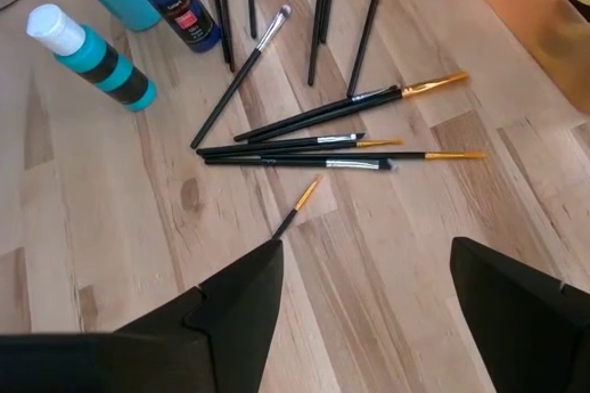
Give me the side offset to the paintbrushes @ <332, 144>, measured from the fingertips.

1.7 cm to the left, roughly.

